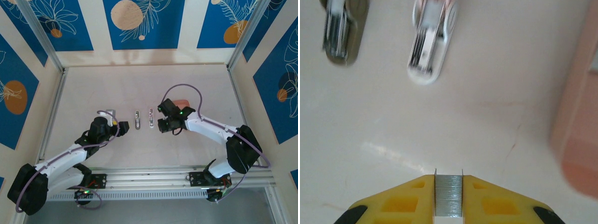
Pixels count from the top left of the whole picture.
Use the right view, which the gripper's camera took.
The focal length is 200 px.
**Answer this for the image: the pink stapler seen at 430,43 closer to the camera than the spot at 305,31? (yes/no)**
Yes

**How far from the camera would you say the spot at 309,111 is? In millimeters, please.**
~193 millimeters

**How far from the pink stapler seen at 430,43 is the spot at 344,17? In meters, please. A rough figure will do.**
~0.07 meters

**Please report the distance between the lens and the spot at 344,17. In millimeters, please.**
~157 millimeters

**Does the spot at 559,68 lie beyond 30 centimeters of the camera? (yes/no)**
No

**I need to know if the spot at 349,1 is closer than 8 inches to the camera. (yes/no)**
Yes

